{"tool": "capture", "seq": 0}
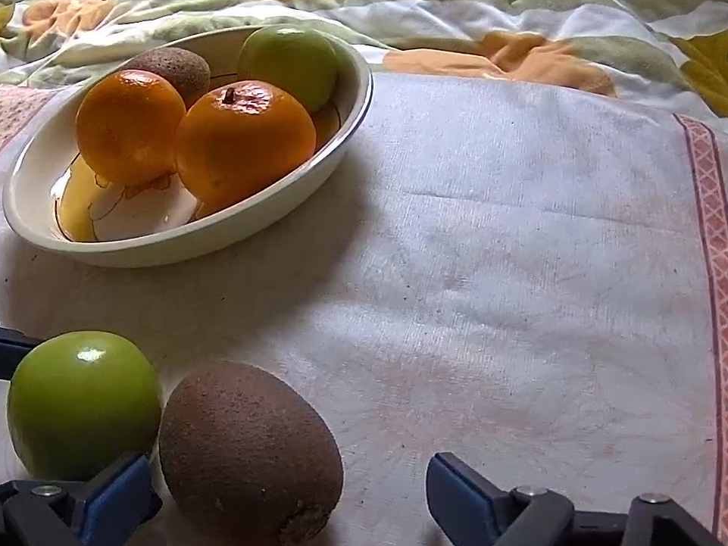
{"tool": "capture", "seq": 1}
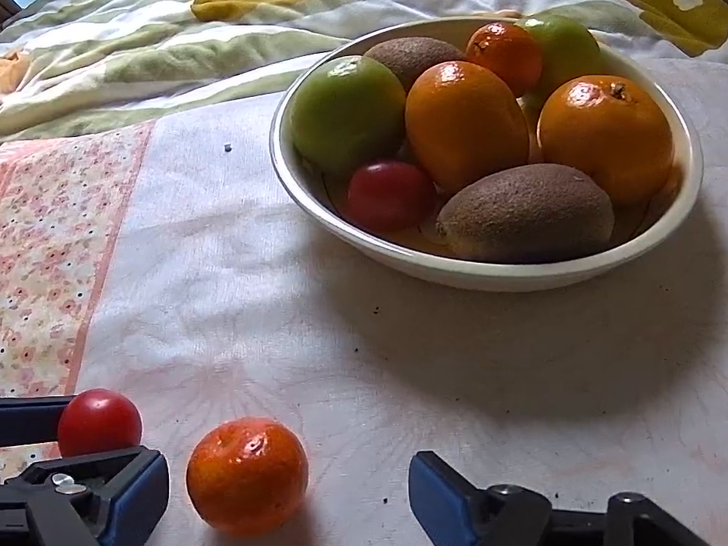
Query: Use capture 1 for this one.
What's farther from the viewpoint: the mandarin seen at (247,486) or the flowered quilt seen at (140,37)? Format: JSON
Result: {"answer": "flowered quilt"}
